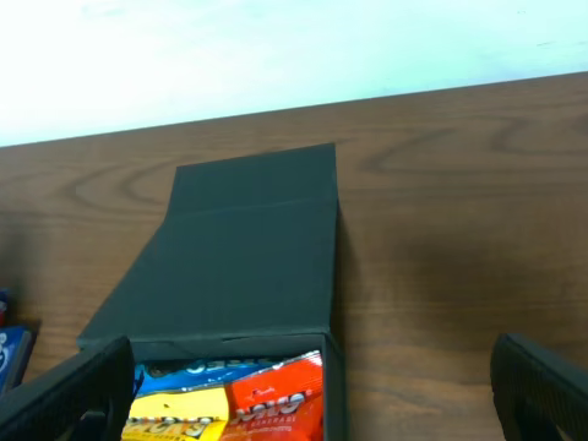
(1) Looking down from my wrist, is the blue Eclipse gum pack at (7, 350) off to my left? Reply YES or NO.
Solution: YES
(2) If we only count the gripper's forward direction, how far is the blue Eclipse gum pack at (7, 350) from the fingertips, in cm?
Solution: about 23 centimeters
